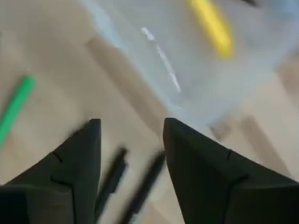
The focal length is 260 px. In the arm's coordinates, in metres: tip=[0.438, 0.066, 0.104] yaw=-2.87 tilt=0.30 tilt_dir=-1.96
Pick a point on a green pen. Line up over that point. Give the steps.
Green pen: pixel (2, 131)
Going straight down, the gripper lands at: (103, 95)
Gap right in the image ≈ -0.078 m
Gap up in the image ≈ -0.024 m
Image right, in the arm's axes = (cos(yaw), sin(yaw)) = (cos(-2.87), sin(-2.87)) = (-0.963, -0.268)
Image up, in the arm's axes = (-sin(yaw), cos(yaw)) = (0.268, -0.963)
Move = gap right · image right + gap up · image up = -0.078 · (-0.963, -0.268) + (-0.024) · (0.268, -0.963) = (0.069, 0.044) m
Target = tip + move = (0.438, 0.066) + (0.069, 0.044) = (0.507, 0.110) m
Length of the move = √(0.069² + 0.044²) = 0.082 m
Lined up before moving (within 0.02 m)? 0.082 ≥ 0.02, so no
